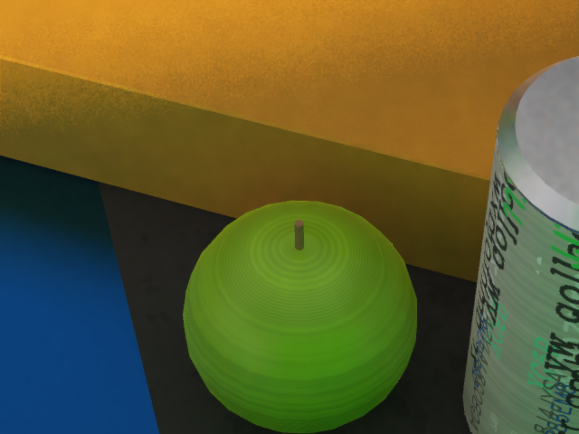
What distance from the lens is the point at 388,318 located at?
0.410 meters

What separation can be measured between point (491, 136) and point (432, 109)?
0.069 ft

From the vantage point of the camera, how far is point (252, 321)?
403 millimetres

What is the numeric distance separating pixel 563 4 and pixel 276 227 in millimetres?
145

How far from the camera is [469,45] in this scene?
48.3cm

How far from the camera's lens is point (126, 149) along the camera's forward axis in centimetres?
49.5

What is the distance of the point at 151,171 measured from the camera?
49.9cm

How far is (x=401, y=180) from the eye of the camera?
45.8 cm

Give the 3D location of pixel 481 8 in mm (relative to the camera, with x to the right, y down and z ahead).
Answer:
(65, -71, 495)

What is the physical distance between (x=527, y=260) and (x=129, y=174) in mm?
185

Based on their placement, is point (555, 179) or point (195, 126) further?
point (195, 126)

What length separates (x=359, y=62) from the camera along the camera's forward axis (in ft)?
1.570

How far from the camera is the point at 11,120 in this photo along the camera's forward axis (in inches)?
19.92

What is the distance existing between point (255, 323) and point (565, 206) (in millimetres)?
100

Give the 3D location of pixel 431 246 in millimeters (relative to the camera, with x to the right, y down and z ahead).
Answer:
(46, 10, 476)

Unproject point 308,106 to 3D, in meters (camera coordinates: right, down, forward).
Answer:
(0.006, -0.035, 0.466)

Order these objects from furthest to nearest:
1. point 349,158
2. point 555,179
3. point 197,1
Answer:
point 197,1, point 349,158, point 555,179

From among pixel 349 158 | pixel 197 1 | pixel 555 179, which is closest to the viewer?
pixel 555 179

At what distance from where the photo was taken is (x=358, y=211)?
1.562 ft

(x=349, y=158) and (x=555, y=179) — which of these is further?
(x=349, y=158)

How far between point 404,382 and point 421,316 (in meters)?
0.027

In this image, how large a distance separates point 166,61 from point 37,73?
4.3 centimetres

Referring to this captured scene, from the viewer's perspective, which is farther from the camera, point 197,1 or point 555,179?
point 197,1
